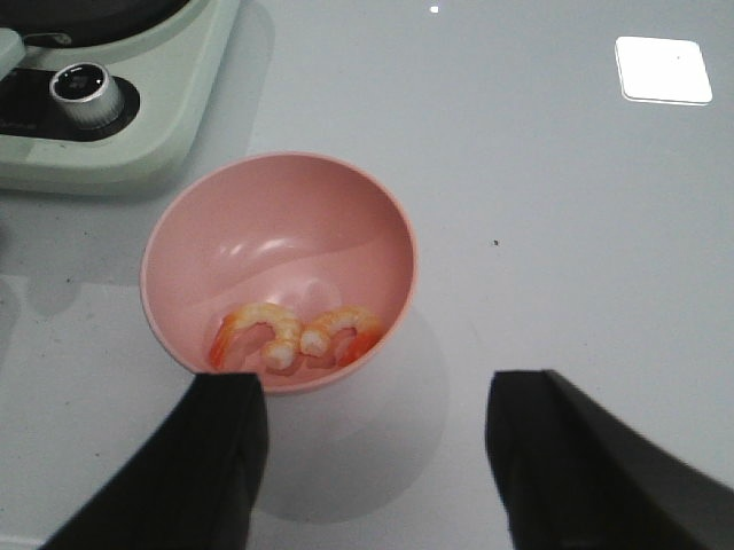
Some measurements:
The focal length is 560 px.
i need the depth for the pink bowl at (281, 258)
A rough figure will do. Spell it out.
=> thirty-three centimetres
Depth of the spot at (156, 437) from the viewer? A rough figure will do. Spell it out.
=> nine centimetres
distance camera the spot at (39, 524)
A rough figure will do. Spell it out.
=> twenty-six centimetres
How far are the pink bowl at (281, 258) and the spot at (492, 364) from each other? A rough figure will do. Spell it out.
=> fourteen centimetres
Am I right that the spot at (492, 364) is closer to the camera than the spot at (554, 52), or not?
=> yes
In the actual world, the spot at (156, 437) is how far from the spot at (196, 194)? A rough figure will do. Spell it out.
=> twenty-two centimetres
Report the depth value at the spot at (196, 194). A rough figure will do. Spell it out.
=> thirty centimetres
